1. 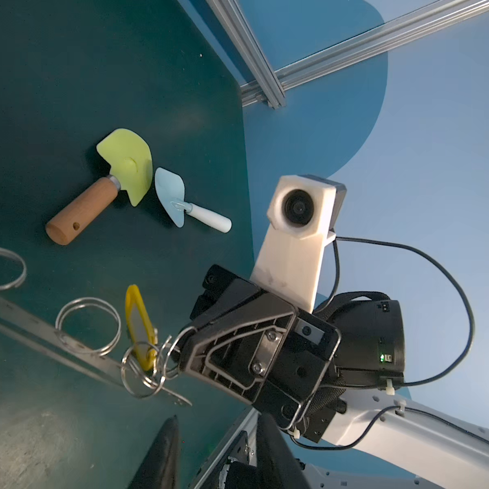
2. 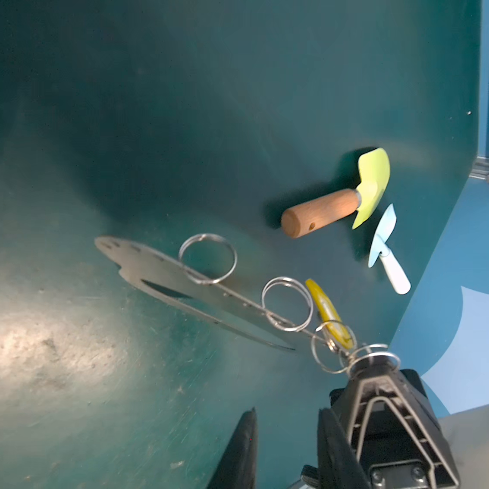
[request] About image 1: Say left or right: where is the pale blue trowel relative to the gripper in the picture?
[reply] Left
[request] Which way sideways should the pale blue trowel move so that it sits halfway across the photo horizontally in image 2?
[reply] Left
